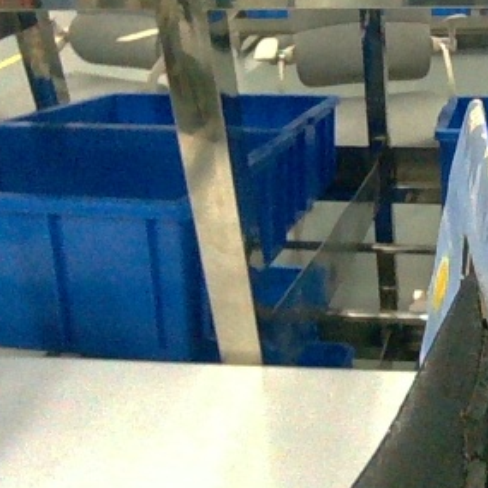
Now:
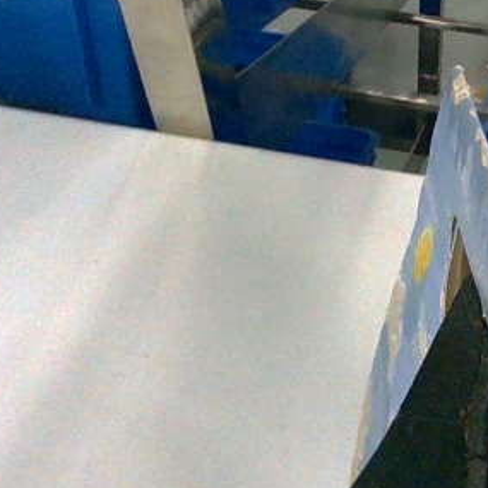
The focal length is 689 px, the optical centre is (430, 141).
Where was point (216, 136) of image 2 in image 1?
[264, 361]
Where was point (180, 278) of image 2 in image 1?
[260, 459]
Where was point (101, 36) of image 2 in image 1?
[170, 300]
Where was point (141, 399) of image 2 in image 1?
out of view
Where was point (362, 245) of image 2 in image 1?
[373, 422]
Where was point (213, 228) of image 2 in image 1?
[274, 424]
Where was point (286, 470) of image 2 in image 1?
out of view
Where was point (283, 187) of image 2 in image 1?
[315, 391]
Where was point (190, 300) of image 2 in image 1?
[269, 472]
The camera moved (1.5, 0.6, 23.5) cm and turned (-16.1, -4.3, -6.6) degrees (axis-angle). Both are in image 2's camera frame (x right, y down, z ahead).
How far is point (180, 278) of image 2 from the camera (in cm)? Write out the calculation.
In image 1: (260, 459)
Lens distortion: small
Corrected for the turn = (260, 459) rotated by (16.1, 4.3, 6.6) degrees = (304, 227)
Disparity in x = 304 - 180 = 124 px
Pixels from centre = 304 - 430 = -126 px
Depth = (focal length · move right - pixels from centre · move ahead) / disparity = (689 · 1.5 - (-126) · 23.5) / 124 = (1033.5 - (-2961)) / 124 = 3994.5 / 124 = 32.2 cm
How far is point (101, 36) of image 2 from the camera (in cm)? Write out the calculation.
In image 1: (170, 300)
Lens distortion: small
Corrected for the turn = (170, 300) rotated by (16.1, 4.3, 6.6) degrees = (227, 76)
Disparity in x = 227 - 101 = 126 px
Pixels from centre = 227 - 430 = -203 px
Depth = (focal length · move right - pixels from centre · move ahead) / disparity = (689 · 1.5 - (-203) · 23.5) / 126 = (1033.5 - (-4770.5)) / 126 = 5804 / 126 = 46.1 cm
